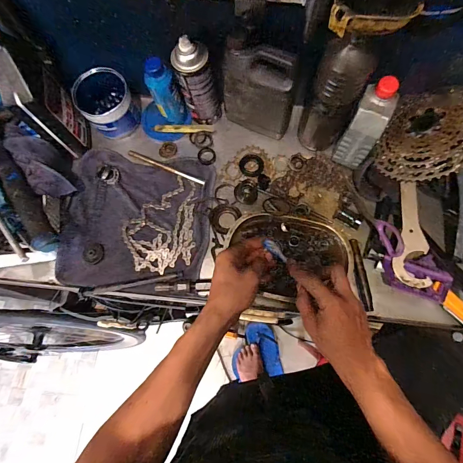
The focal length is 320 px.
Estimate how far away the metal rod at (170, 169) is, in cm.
64.7
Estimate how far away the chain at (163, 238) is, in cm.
60.4
